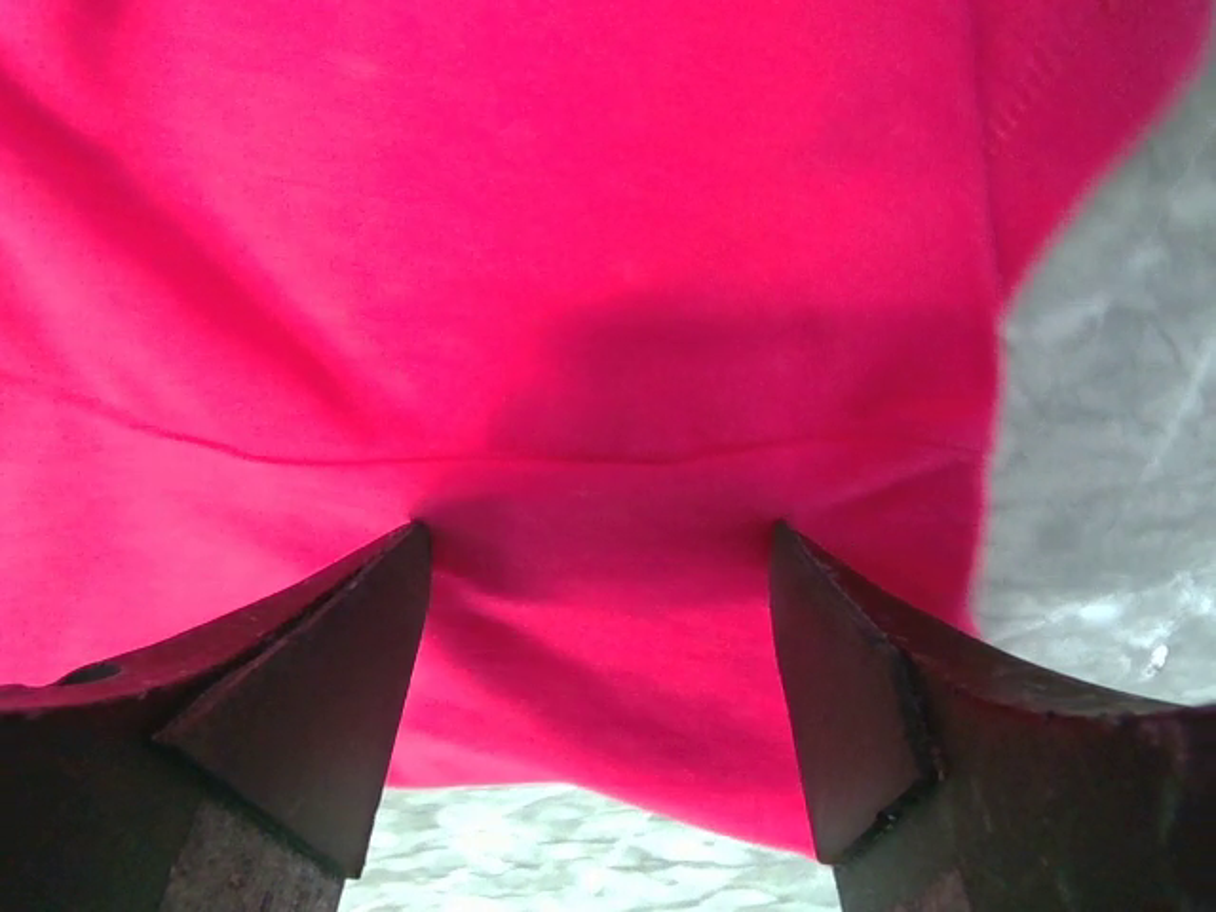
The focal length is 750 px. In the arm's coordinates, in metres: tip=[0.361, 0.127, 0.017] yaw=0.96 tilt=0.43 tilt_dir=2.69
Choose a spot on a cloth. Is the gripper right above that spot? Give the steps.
Cloth: at (601, 289)
Spot straight below the gripper: (597, 541)
Error right in the picture ≈ 0.002 m
Error up in the picture ≈ 0.051 m
Picture right, in the arm's axes = (cos(yaw), sin(yaw)) = (cos(0.96), sin(0.96)) = (0.574, 0.819)
Picture up, in the arm's axes = (-sin(yaw), cos(yaw)) = (-0.819, 0.574)
Move = error right × picture right + error up × picture up = 0.002 × (0.574, 0.819) + 0.051 × (-0.819, 0.574) = (-0.041, 0.031) m
Goal = tip + move = (0.361, 0.127) + (-0.041, 0.031) = (0.320, 0.158) m
Distance to move = √((-0.041)² + 0.031²) = 0.051 m
Lined up (within 0.02 m)? 0.051 ≥ 0.02, so no
